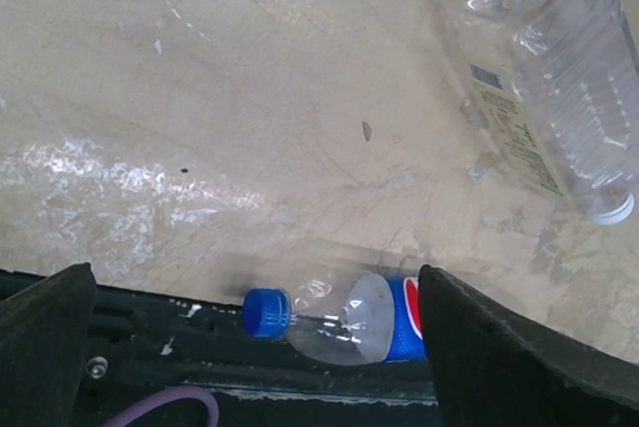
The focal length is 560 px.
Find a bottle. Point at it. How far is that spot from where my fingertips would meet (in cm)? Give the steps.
Where the fingertips would meet: pixel (255, 275), depth: about 14.8 cm
Bottle: pixel (347, 317), depth: about 36.3 cm
Ahead = object depth - fingertip depth = 36.3 - 14.8 = 21.5 cm
Right of the fingertips: about 4.8 cm
Down from the fingertips: about 6.3 cm
Total distance = sqrt(ahead^2 + right^2 + down^2) = sqrt(21.5^2 + 4.8^2 + 6.3^2) = 22.9 cm
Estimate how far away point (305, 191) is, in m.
0.364
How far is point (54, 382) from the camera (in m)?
0.118
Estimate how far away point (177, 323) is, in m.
0.356
